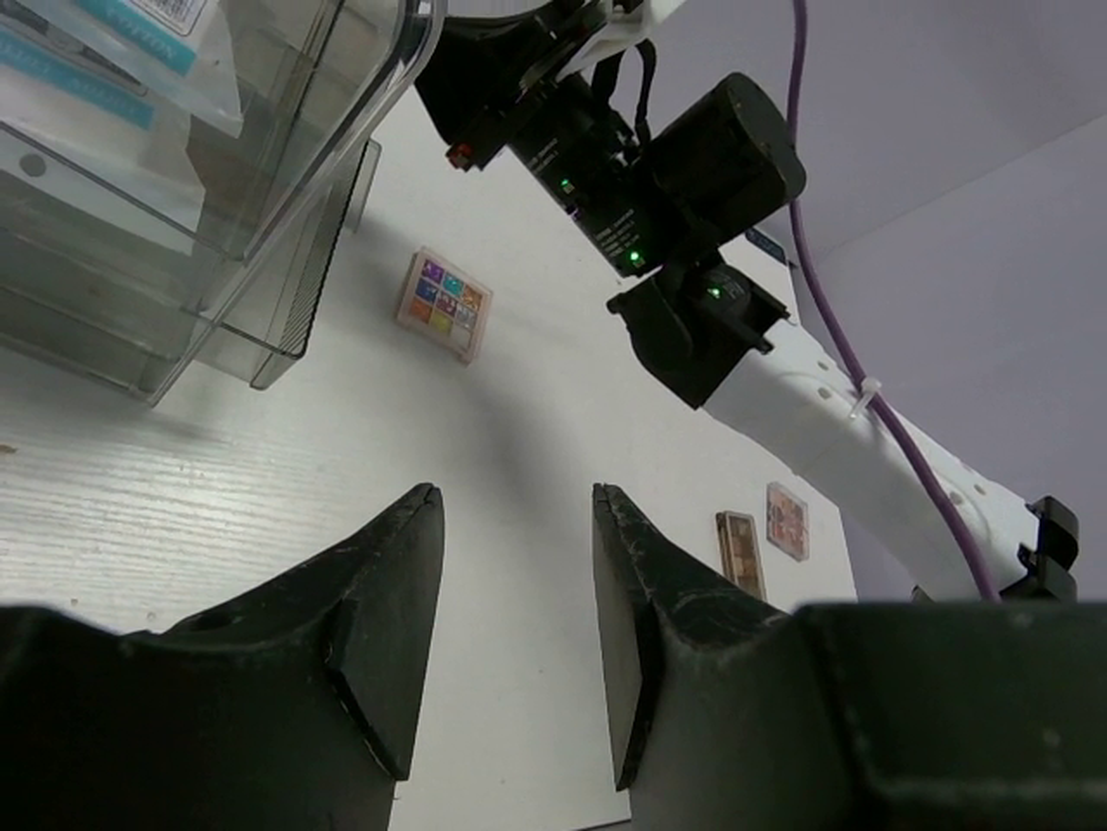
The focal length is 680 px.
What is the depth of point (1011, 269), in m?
0.83
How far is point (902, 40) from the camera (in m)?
0.69
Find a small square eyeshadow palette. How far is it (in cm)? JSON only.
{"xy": [443, 303], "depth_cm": 53.0}
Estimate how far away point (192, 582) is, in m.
0.36
